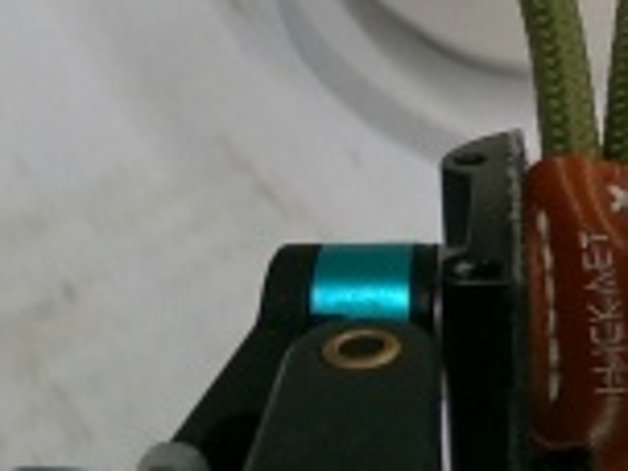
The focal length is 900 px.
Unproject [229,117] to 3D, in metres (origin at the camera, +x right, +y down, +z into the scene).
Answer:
(-0.021, -0.031, 0.253)

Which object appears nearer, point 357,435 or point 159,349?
point 357,435

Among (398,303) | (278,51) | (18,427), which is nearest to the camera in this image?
(398,303)

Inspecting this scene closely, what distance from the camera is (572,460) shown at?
0.10 metres

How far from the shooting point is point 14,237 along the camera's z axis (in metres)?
0.22

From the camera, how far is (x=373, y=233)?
24.0 cm

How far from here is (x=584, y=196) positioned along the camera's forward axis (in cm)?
10.4

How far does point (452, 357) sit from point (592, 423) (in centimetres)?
2.3

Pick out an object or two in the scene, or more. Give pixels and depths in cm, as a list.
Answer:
- key fob (605, 307): 10.0 cm

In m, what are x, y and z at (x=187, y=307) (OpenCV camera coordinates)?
(-0.027, 0.017, 0.215)

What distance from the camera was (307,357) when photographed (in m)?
0.08

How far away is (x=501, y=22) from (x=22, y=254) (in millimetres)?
126

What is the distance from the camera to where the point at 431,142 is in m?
0.25

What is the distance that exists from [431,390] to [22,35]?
0.727 ft

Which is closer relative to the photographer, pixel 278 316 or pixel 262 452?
pixel 262 452

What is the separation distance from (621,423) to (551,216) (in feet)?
0.09

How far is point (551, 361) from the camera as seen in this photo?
0.10 m

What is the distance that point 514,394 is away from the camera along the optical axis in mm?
88
